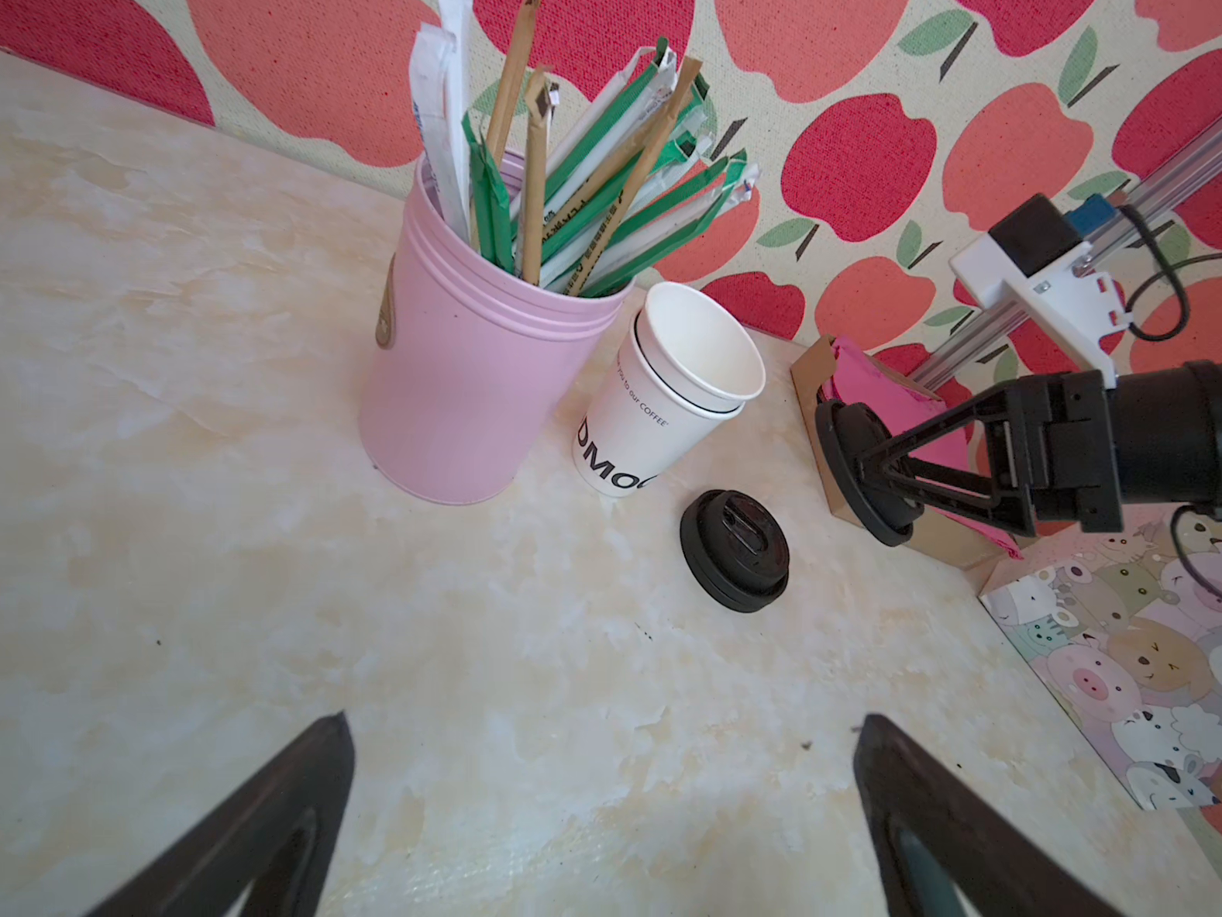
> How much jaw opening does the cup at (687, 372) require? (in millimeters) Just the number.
70
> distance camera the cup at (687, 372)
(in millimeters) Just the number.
283
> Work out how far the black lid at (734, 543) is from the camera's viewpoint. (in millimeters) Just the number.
373
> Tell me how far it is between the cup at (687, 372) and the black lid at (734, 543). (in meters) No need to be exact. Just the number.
0.15
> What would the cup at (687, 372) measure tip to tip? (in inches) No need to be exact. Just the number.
6
